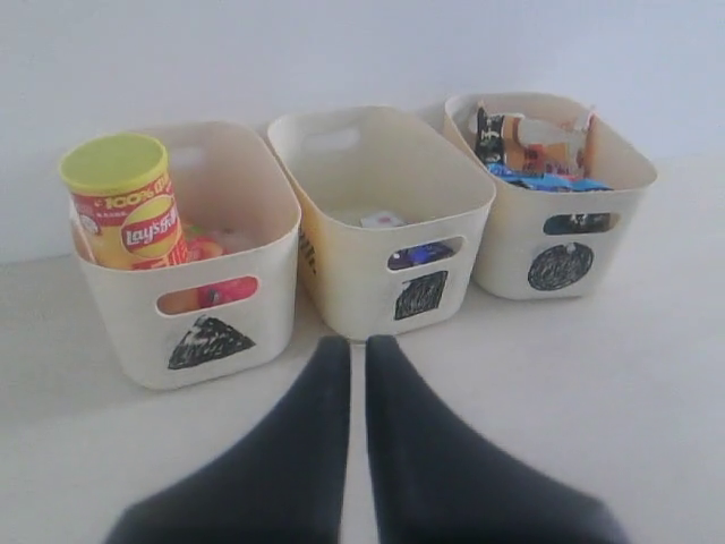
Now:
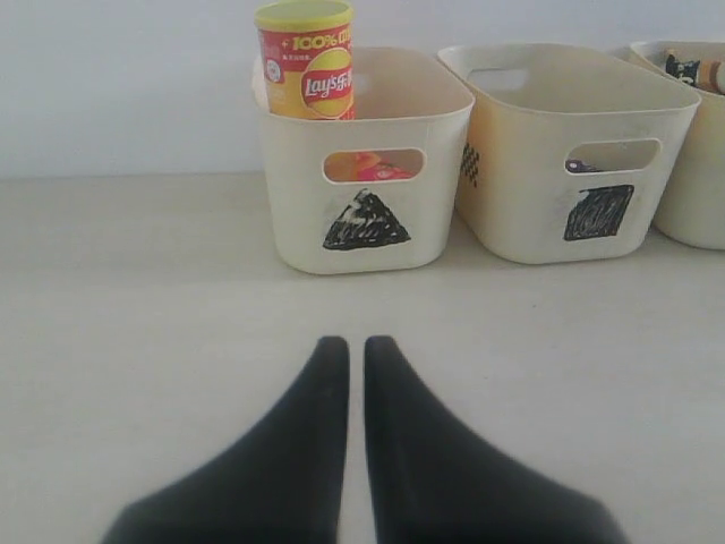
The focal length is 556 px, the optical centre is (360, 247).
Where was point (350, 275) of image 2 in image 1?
[201, 382]
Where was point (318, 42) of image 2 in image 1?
[133, 199]
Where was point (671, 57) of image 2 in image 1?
[481, 110]
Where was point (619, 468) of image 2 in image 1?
out of view
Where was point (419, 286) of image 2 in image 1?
[270, 383]
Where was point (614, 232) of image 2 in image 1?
[436, 306]
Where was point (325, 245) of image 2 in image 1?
[170, 366]
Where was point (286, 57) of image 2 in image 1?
[100, 214]
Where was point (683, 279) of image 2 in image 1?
[496, 336]
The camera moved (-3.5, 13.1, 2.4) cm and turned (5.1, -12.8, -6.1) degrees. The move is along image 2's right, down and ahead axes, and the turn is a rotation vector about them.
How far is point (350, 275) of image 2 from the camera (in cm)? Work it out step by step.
Match in image 1: (201, 382)
Lens distortion: small
Corrected for the turn = (201, 382) rotated by (-5.1, 12.8, 6.1) degrees = (311, 418)
Disparity in y = 418 − 275 = 143 px
Pixels from centre = 418 − 247 = 171 px
Depth = (focal length × move down − pixels from centre × move ahead) ÷ disparity = (556 × 13.1 − 171 × 2.4) ÷ 143 = (7283.6 − 410.4) ÷ 143 = 6873.2 ÷ 143 = 48.1 cm
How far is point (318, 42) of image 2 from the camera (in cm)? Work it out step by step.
Match in image 1: (133, 199)
Lens distortion: small
Corrected for the turn = (133, 199) rotated by (-5.1, 12.8, 6.1) degrees = (272, 234)
Disparity in y = 234 − 42 = 192 px
Pixels from centre = 234 − 247 = -13 px
Depth = (focal length × move down − pixels from centre × move ahead) ÷ disparity = (556 × 13.1 − (-13) × 2.4) ÷ 192 = (7283.6 − (-31.2)) ÷ 192 = 7314.8 ÷ 192 = 38.1 cm
